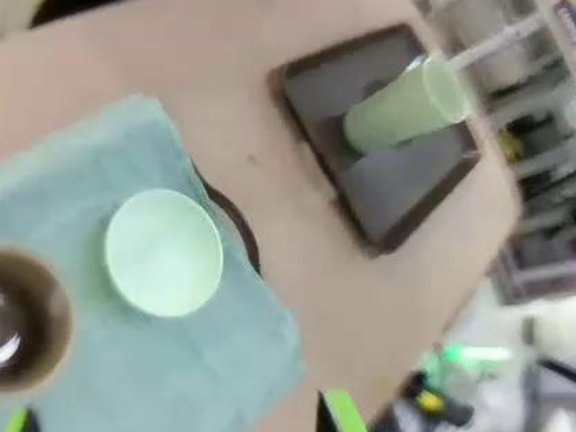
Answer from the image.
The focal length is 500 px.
If this photo were printed on thin paper and viewed from the front, which side would the light blue bowl seen at (x=163, y=241) be on, left or right? left
If arms enter from the left and right edges of the photo and the nearer arm always does the grasp, should the left arm take the sage green cup? no
If only the left half of the picture were kept, would the sage green cup be cropped out? yes
